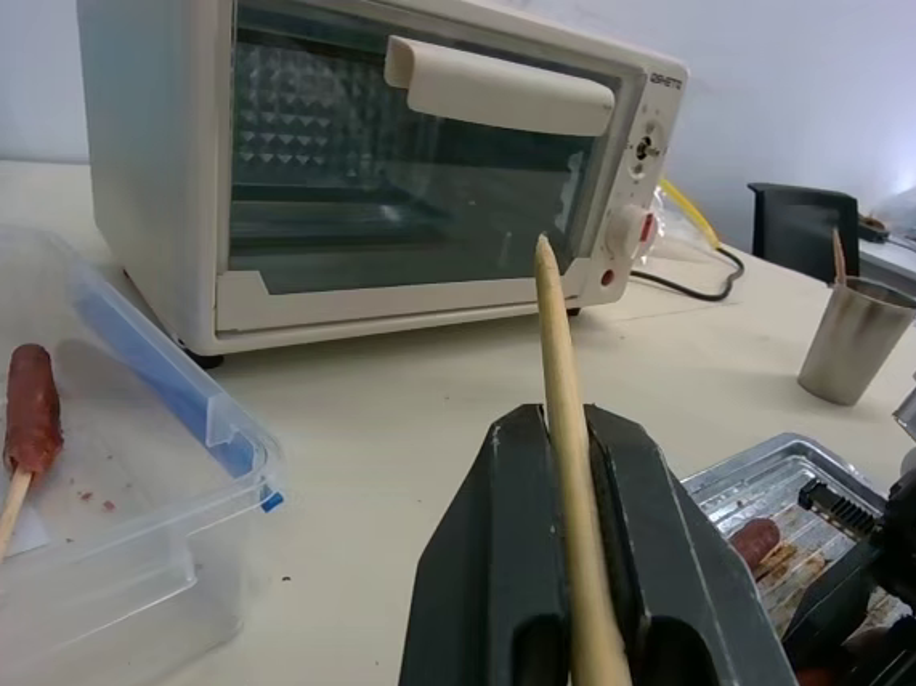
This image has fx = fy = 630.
### Identify the cup and give its position relative to the camera as x, y, z in inches, using the axes x right, y down, z forward.
10.8, -2.2, 18.7

### Relative to the camera, what is the 3D location of the dark reddish-brown sausage? Give three values in inches along the axes x right, y down, z forward.
-7.1, 0.8, 9.3

